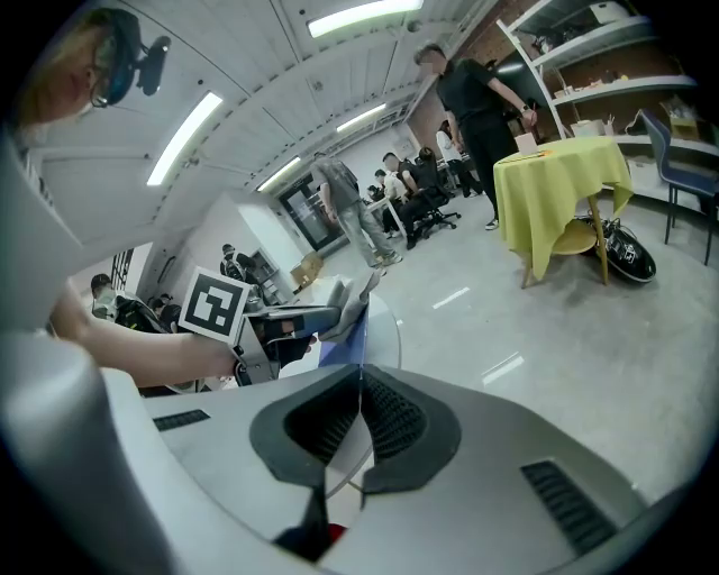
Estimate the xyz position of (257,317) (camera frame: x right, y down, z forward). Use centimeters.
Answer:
(-11.4, 4.0, 16.7)

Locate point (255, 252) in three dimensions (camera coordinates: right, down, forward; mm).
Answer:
(-2197, -595, 3151)

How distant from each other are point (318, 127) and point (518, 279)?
436.8 centimetres

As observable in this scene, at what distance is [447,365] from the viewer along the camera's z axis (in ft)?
2.520

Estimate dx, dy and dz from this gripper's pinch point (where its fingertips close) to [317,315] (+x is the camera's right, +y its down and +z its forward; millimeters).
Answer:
(-51, -9, 105)

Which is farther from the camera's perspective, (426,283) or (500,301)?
(426,283)

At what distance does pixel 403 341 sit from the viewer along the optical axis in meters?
1.057

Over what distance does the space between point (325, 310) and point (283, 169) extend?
4062 millimetres

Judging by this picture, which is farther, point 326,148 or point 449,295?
point 326,148

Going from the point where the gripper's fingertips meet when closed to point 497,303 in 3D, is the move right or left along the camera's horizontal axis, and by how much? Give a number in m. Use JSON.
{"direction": "right", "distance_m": 0.810}

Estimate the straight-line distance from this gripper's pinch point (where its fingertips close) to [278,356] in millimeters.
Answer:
151

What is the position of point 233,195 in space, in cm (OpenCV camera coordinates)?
(-273.5, -180.3, 287.7)

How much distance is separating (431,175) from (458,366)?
6.921 ft

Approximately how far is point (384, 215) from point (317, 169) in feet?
5.303

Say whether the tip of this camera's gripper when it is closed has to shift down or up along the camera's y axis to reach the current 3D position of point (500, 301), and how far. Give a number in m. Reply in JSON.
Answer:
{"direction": "down", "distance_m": 0.070}

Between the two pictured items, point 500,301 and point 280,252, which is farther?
point 280,252

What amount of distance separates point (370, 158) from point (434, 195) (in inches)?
137.38

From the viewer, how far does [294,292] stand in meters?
3.527

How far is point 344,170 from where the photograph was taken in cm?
165.8

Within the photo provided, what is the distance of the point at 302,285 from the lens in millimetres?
3621

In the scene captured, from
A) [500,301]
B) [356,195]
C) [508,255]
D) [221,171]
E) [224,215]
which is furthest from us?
[224,215]

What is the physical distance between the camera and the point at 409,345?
101.1 centimetres

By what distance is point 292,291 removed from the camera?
3462mm

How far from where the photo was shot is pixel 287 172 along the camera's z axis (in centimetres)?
382.7

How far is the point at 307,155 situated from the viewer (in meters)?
3.663

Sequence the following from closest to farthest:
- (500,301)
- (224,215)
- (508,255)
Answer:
(500,301)
(508,255)
(224,215)

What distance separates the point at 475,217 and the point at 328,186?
1.806 m
